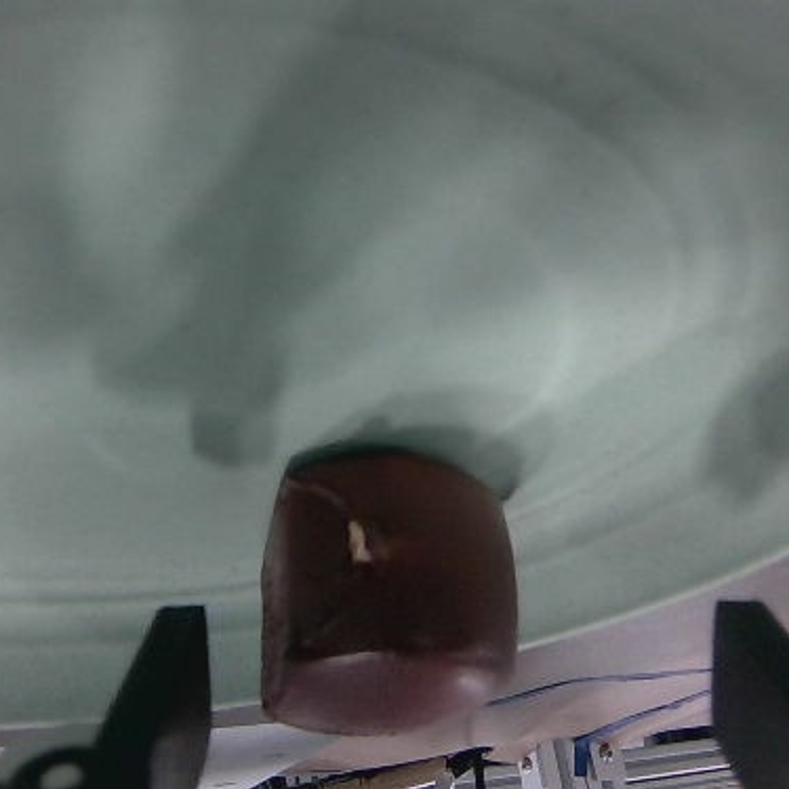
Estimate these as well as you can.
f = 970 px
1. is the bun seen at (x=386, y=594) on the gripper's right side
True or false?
false
